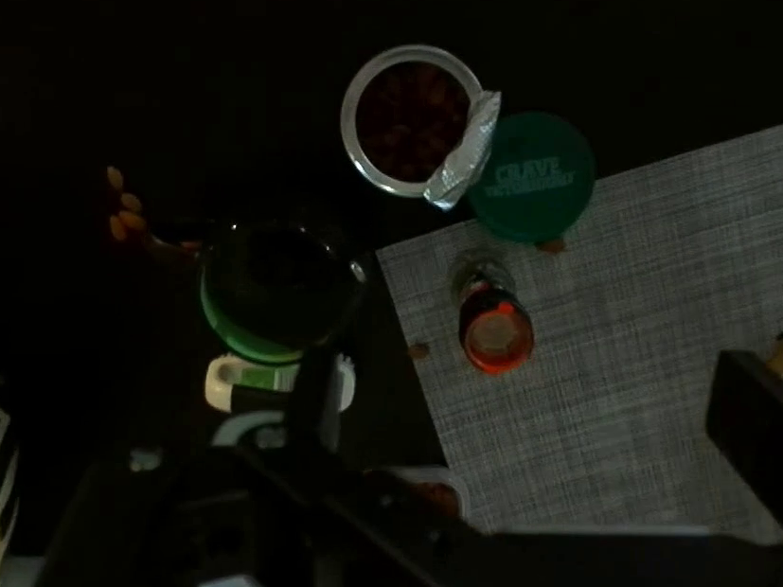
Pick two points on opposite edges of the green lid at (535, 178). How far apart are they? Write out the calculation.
Physical size ≈ 8.7 cm
Endpoints: (508, 240), (563, 119)
Size in the image = √((563 - 508)² + (240 - 119)²) = 133 px
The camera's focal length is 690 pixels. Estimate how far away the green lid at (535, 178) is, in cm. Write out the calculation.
Distance from the camera = focal length × physical size / size in the image = 690 × 8.7 / 133 = 45.1 cm
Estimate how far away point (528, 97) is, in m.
0.45
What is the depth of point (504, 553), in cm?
8.1
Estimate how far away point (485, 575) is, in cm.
7.7
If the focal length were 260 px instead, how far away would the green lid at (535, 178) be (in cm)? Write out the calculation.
Distance from the camera = focal length × physical size / size in the image = 260 × 8.7 / 133 = 17.0 cm
